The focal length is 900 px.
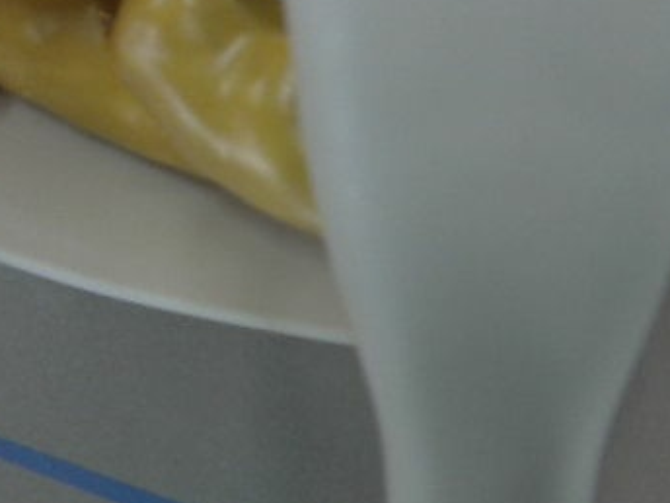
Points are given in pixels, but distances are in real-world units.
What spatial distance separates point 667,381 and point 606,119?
10.0 cm

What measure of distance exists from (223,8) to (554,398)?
0.077 metres

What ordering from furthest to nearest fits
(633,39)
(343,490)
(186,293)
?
(343,490) > (186,293) > (633,39)

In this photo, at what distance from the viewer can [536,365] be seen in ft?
0.343

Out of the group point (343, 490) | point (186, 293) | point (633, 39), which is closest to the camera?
point (633, 39)

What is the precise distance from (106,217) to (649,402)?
0.368 feet

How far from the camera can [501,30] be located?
8.8cm

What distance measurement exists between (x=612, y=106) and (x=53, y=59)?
0.107m

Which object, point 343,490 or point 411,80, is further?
point 343,490

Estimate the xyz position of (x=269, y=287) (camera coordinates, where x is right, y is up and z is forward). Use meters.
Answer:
(-0.012, -0.006, 0.162)

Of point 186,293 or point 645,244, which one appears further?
point 186,293

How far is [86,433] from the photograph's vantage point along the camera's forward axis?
27.4 cm

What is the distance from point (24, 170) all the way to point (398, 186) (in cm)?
10.0

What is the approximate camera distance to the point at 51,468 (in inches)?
11.52

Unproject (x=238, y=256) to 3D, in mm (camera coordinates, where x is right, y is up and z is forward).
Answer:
(-18, -1, 167)

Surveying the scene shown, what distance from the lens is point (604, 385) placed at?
4.19 inches

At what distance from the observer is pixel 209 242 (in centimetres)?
16.8

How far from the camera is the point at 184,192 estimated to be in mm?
175

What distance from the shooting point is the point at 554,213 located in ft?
0.315

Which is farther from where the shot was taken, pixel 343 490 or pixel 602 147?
pixel 343 490

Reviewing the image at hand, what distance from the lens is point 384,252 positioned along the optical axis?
0.101 m

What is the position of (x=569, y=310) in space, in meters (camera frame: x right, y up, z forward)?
(0.027, -0.007, 0.101)
